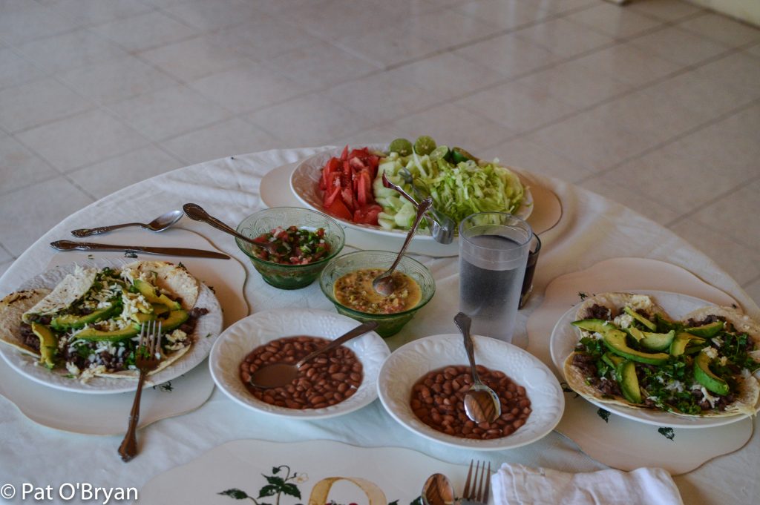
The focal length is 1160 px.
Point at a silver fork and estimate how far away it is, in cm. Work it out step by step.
Pixel: (145, 366)
Edges: (125, 460), (154, 320)
Size in the image = √((154 − 125)² + (460 − 320)²) = 143 px
True size ≈ 16.5 cm
Depth = focal length × true size ÷ size in the image = 1160 × 16.5 ÷ 143 = 133.8 cm
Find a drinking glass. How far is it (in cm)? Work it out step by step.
Pixel: (493, 271)
Edges: (491, 337), (494, 212)
Size in the image = √((494 − 491)² + (337 − 212)²) = 125 px
True size ≈ 15.1 cm
Depth = focal length × true size ÷ size in the image = 1160 × 15.1 ÷ 125 = 140.1 cm
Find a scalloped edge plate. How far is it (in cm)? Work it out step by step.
Pixel: (484, 356)
Edges: (381, 371), (563, 400)
Size in the image = √((563 − 381)² + (400 − 371)²) = 184 px
True size ≈ 21.2 cm
Depth = focal length × true size ÷ size in the image = 1160 × 21.2 ÷ 184 = 133.7 cm
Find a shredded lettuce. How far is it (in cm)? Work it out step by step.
Pixel: (446, 187)
Edges: (373, 187), (522, 187)
Size in the image = 522 − 373 = 149 px
True size ≈ 21.5 cm
Depth = focal length × true size ÷ size in the image = 1160 × 21.5 ÷ 149 = 167.4 cm
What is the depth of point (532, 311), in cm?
148.5
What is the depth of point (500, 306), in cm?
140.3
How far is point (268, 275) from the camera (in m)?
1.488
